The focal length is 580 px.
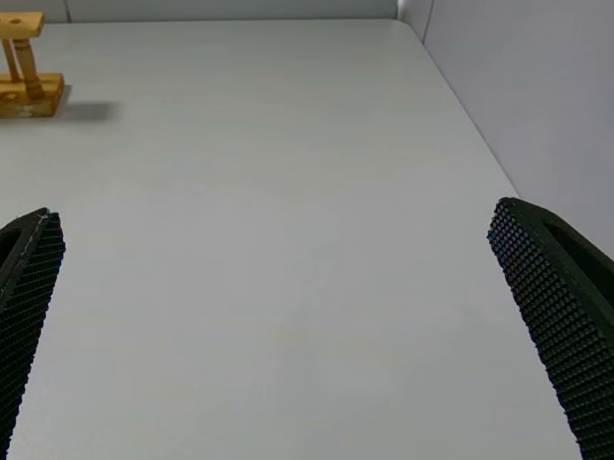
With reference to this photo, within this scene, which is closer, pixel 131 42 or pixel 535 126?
pixel 535 126

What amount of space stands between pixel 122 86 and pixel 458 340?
1.424 ft

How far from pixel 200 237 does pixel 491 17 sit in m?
0.365

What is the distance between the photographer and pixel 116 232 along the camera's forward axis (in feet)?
1.353

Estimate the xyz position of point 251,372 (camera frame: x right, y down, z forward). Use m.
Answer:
(-0.032, 0.081, 0.326)

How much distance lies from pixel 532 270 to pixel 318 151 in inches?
17.10

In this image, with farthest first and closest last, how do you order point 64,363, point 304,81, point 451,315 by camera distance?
1. point 304,81
2. point 451,315
3. point 64,363

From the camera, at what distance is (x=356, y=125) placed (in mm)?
585

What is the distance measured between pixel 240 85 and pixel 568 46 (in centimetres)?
31.8

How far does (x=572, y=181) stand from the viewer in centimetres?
45.4

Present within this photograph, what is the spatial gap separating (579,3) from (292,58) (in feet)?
1.091

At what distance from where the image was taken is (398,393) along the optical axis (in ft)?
1.096

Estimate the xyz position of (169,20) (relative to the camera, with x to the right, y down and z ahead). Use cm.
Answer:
(-18.3, -27.7, 75.3)

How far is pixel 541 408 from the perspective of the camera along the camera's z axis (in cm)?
34.3

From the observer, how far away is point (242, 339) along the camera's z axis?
1.136ft

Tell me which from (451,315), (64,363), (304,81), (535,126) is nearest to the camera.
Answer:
(64,363)

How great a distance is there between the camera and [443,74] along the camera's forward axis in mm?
693

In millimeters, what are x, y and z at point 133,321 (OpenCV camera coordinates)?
(-107, 56, 342)

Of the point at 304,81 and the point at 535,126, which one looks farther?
the point at 304,81

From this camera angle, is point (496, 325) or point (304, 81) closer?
point (496, 325)

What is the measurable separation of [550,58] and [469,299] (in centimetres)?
21.4

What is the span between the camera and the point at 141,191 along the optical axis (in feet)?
1.507

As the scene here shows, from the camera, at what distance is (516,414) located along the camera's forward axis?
1.104ft
